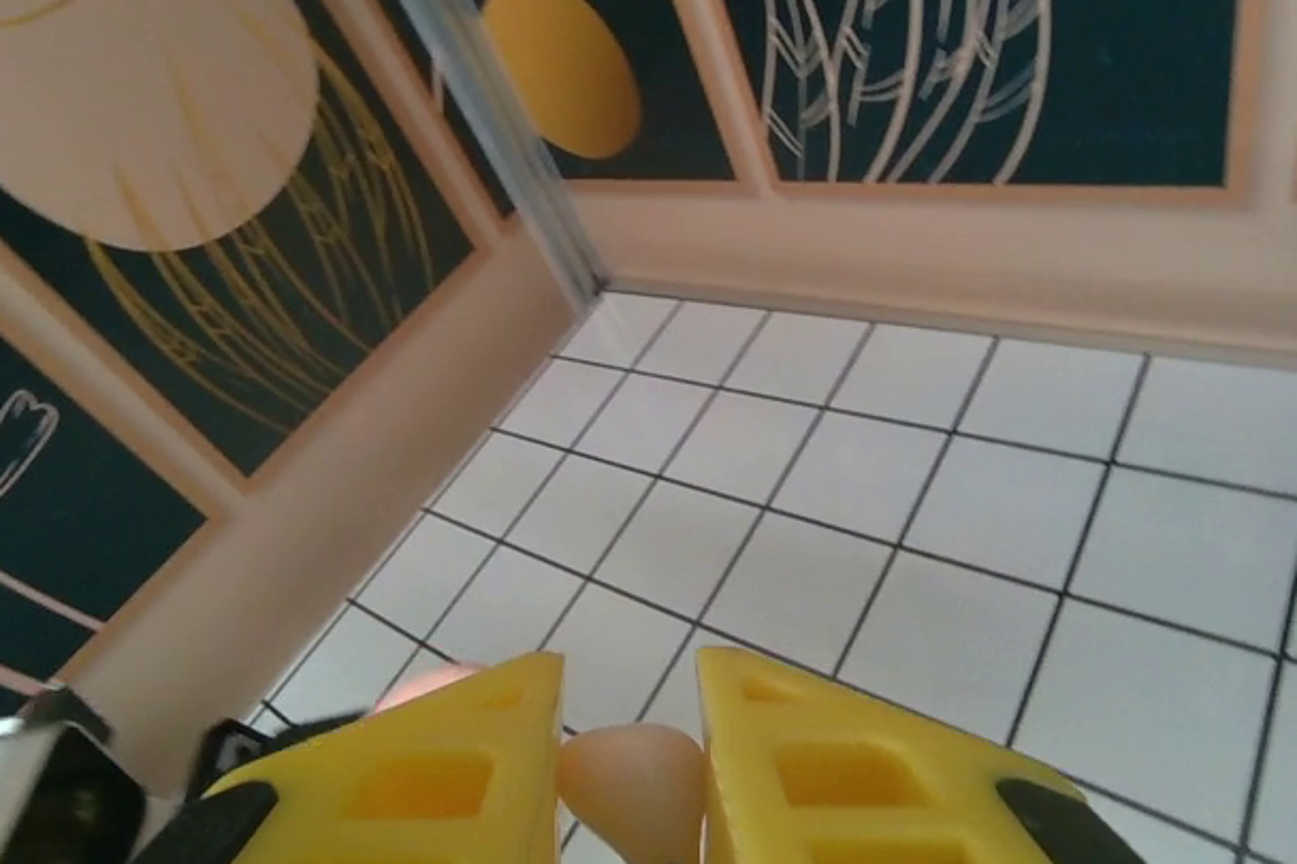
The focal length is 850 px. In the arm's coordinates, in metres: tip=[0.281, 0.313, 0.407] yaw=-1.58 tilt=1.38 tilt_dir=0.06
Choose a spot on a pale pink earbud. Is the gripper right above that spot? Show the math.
Pale pink earbud: at (630, 786)
Where the gripper would land: (646, 713)
Offset right in the image ≈ -0.002 m
Offset up in the image ≈ -0.007 m
Image right, in the arm's axes = (cos(yaw), sin(yaw)) = (cos(-1.58), sin(-1.58)) = (-0.009, -1.000)
Image up, in the arm's axes = (-sin(yaw), cos(yaw)) = (1.000, -0.009)
Move = offset right × image right + offset up × image up = -0.002 × (-0.009, -1.000) + (-0.007) × (1.000, -0.009) = (-0.007, 0.002) m
Goal = tip + move = (0.281, 0.313) + (-0.007, 0.002) = (0.274, 0.315) m
Length of the move = √((-0.007)² + 0.002²) = 0.007 m
Lined up (within 0.02 m)? 0.007 < 0.02, so yes
